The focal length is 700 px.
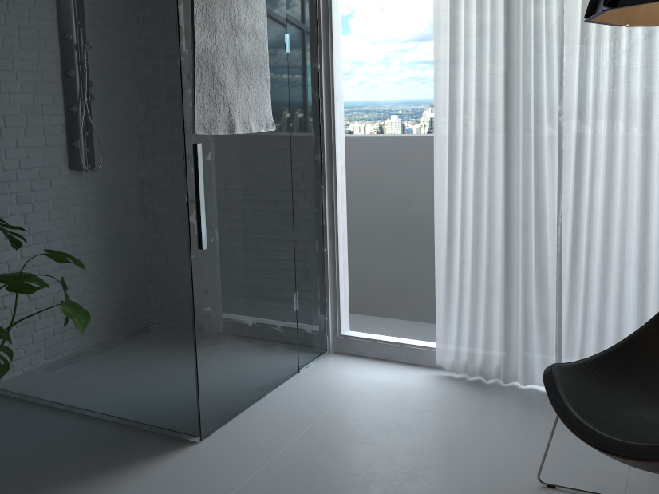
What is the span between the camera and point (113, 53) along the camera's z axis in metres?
2.90

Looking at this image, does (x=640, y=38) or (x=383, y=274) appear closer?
(x=640, y=38)

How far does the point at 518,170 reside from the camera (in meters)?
3.38

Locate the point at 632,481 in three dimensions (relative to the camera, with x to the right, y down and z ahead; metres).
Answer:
(1.12, 0.86, 2.68)

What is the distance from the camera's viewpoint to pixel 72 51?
301 centimetres

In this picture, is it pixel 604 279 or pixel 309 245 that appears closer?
pixel 604 279

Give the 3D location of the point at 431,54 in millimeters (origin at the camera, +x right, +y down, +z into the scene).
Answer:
(522, -986, 3554)

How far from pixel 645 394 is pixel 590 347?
31.4 inches

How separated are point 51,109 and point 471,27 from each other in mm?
2000

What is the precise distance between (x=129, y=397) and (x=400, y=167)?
1.77 meters

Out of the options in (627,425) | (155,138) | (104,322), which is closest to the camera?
(627,425)

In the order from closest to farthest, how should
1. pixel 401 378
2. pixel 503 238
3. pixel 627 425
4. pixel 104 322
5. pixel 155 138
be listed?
pixel 627 425 < pixel 155 138 < pixel 104 322 < pixel 503 238 < pixel 401 378

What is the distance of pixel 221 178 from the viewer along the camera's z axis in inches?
120

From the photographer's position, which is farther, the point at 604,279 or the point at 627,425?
the point at 604,279

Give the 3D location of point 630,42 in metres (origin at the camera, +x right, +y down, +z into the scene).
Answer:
(1.31, -0.88, 3.00)

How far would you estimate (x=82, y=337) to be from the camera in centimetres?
330

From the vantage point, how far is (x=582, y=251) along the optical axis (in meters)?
3.31

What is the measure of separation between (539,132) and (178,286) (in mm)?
1776

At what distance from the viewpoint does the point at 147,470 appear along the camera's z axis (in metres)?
2.86

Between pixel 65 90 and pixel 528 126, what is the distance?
83.4 inches

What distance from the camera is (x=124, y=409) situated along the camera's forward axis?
3257 mm

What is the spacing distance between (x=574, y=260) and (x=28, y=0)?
2.74 metres

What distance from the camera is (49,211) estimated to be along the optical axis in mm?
3250
